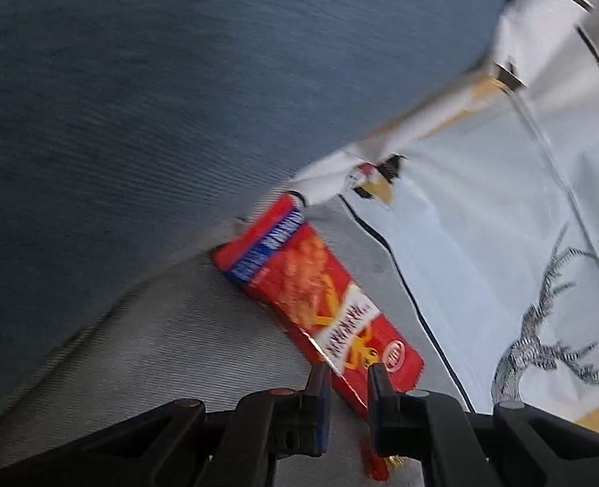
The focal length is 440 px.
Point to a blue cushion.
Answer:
[130,82]

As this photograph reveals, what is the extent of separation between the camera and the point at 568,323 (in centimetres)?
38.0

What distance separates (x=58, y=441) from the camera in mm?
137

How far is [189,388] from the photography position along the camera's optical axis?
0.608ft

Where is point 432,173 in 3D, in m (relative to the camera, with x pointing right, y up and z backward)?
(0.116, 0.063, -0.368)

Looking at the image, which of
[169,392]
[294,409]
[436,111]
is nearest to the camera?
[294,409]

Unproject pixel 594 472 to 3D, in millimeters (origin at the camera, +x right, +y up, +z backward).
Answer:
(50, -39, -54)

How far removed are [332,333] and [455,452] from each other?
0.167 m

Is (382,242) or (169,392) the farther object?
(382,242)

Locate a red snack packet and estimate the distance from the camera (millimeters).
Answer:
[315,311], 234 millimeters

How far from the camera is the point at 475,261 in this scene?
1.223 feet

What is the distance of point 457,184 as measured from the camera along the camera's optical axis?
36.9 centimetres

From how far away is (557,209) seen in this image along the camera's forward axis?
356mm

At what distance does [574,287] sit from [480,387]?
155mm

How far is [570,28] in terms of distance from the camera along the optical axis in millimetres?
249

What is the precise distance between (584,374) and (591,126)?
259 millimetres

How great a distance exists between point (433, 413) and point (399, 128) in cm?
21.4

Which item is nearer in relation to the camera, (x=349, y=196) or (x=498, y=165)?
(x=349, y=196)

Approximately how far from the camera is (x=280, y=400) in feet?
0.322
